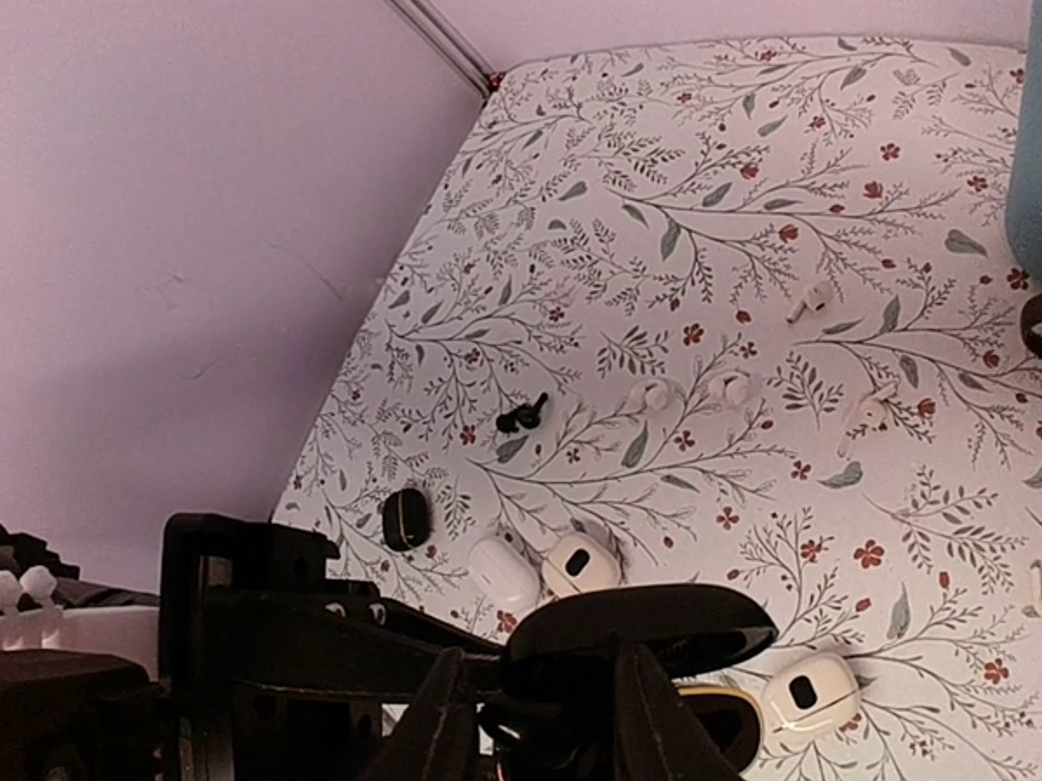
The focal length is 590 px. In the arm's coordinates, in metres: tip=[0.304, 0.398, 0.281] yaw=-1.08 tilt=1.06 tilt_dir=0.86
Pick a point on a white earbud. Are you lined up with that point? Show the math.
White earbud: pixel (647, 395)
Spot straight below the gripper: (555, 670)
Error right in the picture ≈ -0.081 m (measured in the arm's xy plane; from this camera angle, the point appears right of the landing spot)
Error up in the picture ≈ 0.182 m
Picture right, in the arm's axes = (cos(yaw), sin(yaw)) = (cos(-1.08), sin(-1.08)) = (0.471, -0.882)
Picture up, in the arm's axes = (-sin(yaw), cos(yaw)) = (0.882, 0.471)
Move = error right * picture right + error up * picture up = -0.081 * (0.471, -0.882) + 0.182 * (0.882, 0.471) = (0.122, 0.157) m
New position = tip + move = (0.304, 0.398) + (0.122, 0.157) = (0.426, 0.555) m
Length of the move = sqrt(0.122^2 + 0.157^2) = 0.199 m
Lined up (within 0.02 m)? 0.199 >= 0.02, so no
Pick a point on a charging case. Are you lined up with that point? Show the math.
Charging case: pixel (578, 566)
Spot straight below the gripper: (555, 670)
Error right in the picture ≈ -0.136 m (measured in the arm's xy plane; from this camera angle, the point appears right of the landing spot)
Error up in the picture ≈ 0.068 m
Picture right, in the arm's axes = (cos(yaw), sin(yaw)) = (cos(-1.08), sin(-1.08)) = (0.471, -0.882)
Picture up, in the arm's axes = (-sin(yaw), cos(yaw)) = (0.882, 0.471)
Move = error right * picture right + error up * picture up = -0.136 * (0.471, -0.882) + 0.068 * (0.882, 0.471) = (-0.004, 0.152) m
New position = tip + move = (0.304, 0.398) + (-0.004, 0.152) = (0.300, 0.550) m
Length of the move = sqrt((-0.004)^2 + 0.152^2) = 0.152 m
Lined up (within 0.02 m)? 0.152 >= 0.02, so no
